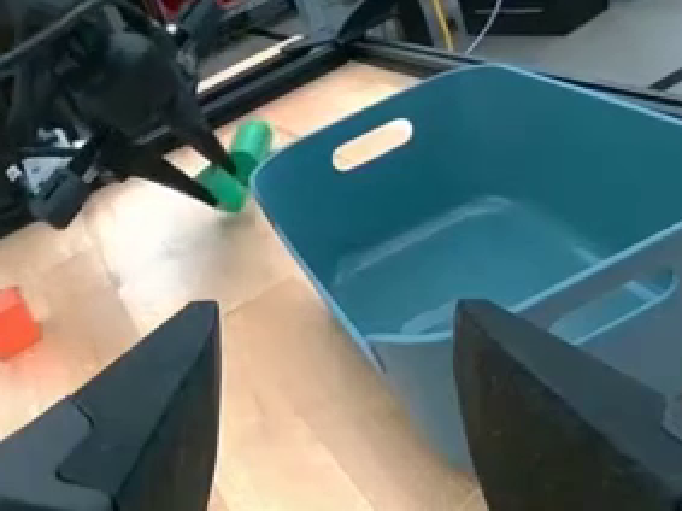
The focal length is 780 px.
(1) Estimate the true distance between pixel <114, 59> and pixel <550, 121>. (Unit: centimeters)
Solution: 23.5 centimeters
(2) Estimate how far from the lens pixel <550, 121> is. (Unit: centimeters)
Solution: 37.9 centimeters
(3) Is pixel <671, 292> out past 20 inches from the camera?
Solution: No
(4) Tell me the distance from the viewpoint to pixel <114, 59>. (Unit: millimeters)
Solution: 423 millimeters
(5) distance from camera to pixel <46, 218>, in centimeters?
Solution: 45.7 centimeters
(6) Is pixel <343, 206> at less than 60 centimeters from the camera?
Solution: Yes
